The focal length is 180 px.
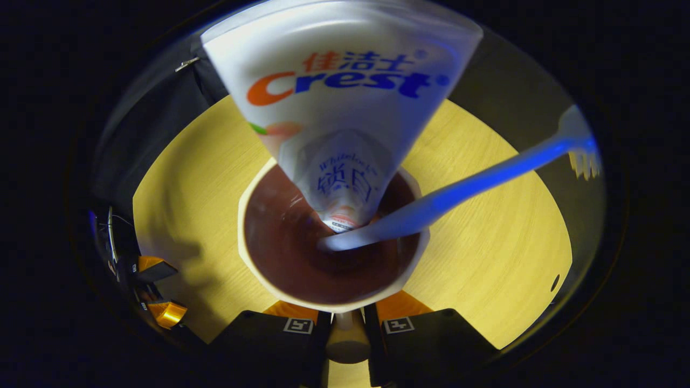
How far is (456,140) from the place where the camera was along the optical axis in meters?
0.211

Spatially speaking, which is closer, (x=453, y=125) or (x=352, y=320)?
(x=352, y=320)

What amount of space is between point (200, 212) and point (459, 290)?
1.239 feet

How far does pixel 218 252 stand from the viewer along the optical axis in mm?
175

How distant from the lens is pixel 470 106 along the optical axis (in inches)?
8.42

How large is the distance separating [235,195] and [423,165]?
10.01 inches

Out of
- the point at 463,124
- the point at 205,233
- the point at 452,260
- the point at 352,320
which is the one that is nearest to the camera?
the point at 352,320

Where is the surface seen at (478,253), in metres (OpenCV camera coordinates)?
(0.160, 0.074, 0.154)

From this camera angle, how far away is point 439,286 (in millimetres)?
148

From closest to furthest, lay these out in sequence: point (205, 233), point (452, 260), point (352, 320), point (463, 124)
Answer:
point (352, 320)
point (452, 260)
point (205, 233)
point (463, 124)

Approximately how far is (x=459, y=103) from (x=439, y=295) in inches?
14.46

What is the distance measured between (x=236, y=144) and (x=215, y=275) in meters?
0.238

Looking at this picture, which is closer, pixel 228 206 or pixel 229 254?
pixel 229 254

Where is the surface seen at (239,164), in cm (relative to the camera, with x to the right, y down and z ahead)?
(-16.2, -5.9, 22.1)

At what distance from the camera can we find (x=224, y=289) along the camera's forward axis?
15.5cm

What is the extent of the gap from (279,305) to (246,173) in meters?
0.203

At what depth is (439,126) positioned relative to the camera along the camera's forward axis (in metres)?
0.223

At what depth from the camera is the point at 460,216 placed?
173 millimetres

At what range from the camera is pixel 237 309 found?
146mm

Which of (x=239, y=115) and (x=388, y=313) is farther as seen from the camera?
(x=239, y=115)

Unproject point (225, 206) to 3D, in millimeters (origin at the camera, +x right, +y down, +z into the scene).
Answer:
(-169, 12, 198)

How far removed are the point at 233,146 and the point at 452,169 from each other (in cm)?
34.1

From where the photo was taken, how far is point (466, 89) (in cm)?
18.7
